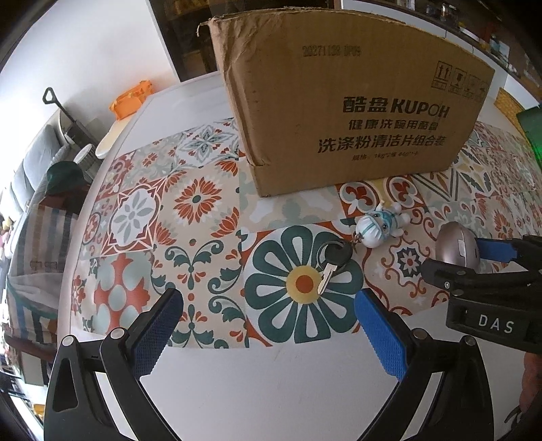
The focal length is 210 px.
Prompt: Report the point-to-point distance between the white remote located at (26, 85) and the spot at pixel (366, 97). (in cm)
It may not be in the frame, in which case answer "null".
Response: null

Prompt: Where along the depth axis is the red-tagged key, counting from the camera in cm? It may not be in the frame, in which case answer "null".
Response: null

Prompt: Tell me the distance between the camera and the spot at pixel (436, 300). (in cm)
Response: 12.2

